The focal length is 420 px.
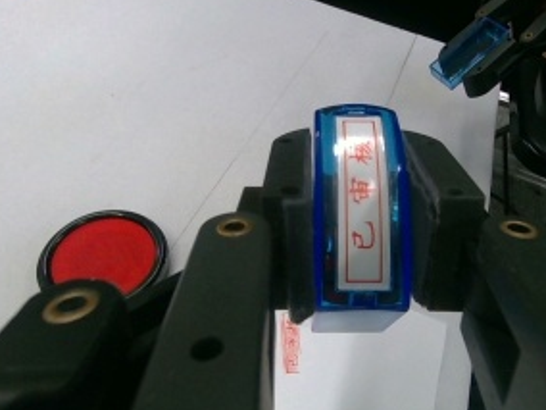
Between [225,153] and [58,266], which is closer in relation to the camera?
[58,266]

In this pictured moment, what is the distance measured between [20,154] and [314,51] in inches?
10.87

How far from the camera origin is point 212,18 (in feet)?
1.465

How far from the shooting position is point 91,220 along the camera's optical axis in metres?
0.268

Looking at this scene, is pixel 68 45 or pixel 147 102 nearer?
pixel 147 102

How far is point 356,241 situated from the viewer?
0.082 meters

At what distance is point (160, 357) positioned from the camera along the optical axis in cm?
5.3

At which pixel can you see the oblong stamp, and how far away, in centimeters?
(362, 206), 8.1 centimeters

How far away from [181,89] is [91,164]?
10.5 cm

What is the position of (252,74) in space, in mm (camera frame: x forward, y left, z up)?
(394, 17, 122)

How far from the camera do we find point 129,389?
0.208ft

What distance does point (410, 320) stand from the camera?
0.254 meters

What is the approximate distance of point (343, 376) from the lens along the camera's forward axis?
0.231m

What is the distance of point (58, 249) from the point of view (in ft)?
0.838

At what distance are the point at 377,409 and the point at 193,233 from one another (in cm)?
15.5

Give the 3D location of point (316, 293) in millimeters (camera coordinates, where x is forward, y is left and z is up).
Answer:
(87, -9, -18)

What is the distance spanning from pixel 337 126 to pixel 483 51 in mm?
242

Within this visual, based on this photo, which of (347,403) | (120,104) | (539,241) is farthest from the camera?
(120,104)
